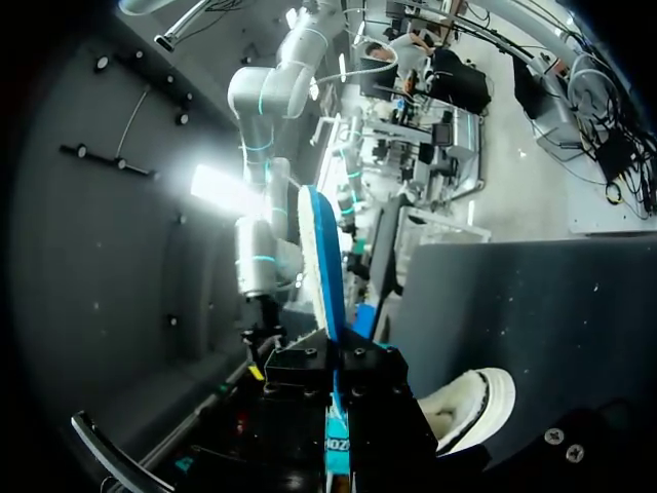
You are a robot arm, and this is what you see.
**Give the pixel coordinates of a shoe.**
(472,406)

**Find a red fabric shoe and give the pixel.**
This image doesn't seem to have a red fabric shoe in it.

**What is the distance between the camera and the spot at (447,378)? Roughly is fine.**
I'd say 1 foot.

